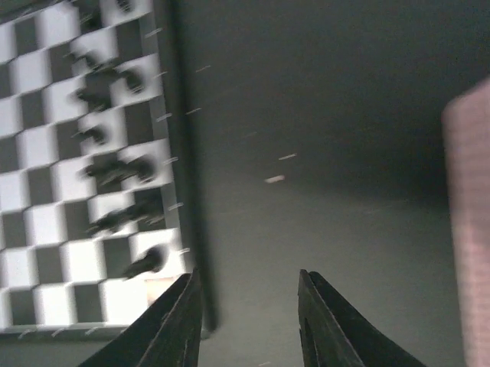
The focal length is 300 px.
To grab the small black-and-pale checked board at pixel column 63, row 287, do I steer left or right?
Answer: left
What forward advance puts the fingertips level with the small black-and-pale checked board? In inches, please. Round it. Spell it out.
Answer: four inches
